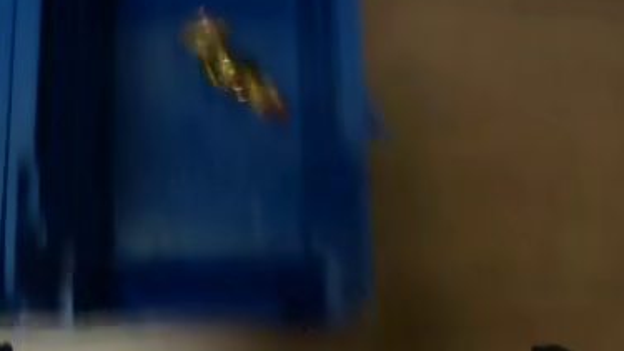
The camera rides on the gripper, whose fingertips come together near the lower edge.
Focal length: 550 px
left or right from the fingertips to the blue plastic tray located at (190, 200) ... Left
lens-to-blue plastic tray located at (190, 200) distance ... 226 millimeters
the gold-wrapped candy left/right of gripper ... Left
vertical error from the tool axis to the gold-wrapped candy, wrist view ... 3 millimeters up
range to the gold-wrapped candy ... 231 millimeters
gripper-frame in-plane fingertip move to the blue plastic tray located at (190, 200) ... 37 millimeters left; 41 millimeters down
